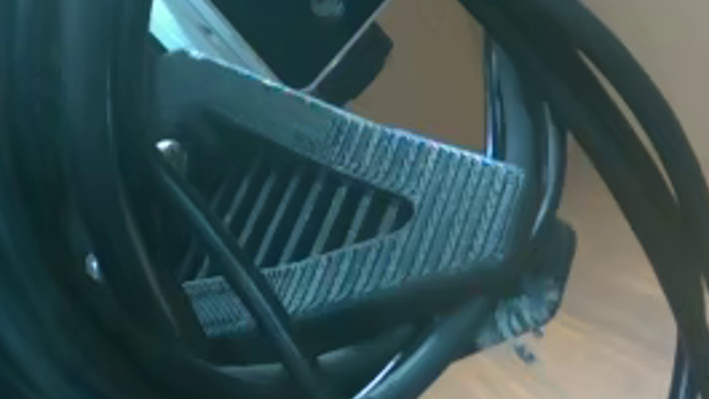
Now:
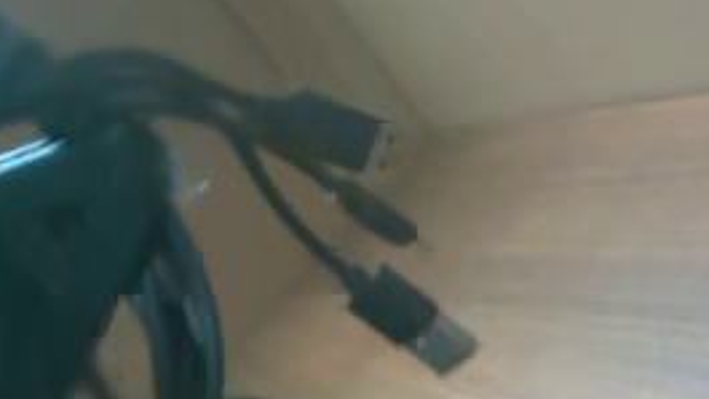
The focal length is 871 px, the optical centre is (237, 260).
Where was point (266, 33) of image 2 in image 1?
out of view
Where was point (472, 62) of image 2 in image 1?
[671, 85]
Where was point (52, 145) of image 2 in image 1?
moved
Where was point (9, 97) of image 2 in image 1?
moved
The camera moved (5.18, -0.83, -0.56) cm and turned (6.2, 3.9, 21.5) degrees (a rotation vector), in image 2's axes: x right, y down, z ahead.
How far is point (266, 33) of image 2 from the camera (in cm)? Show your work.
Same point in image 1: out of view, so can't triangulate
Estimated depth ≈ 104.2 cm
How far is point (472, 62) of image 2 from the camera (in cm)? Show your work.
Same point in image 1: (671, 85)
Lens distortion: small
Corrected for the turn = (671, 85) rotated by (-6.2, -3.9, -21.5) degrees = (520, 55)
Disparity in x = 520 − 472 = 48 px
Pixels from centre = 520 − 237 = 283 px
Depth = (focal length × move right − pixels from centre × move ahead) ÷ disparity = (871 × 5.18 − 283 × (-0.56)) ÷ 48 = (4511.78 − (-158.48)) ÷ 48 = 4670.26 ÷ 48 = 97.3 cm
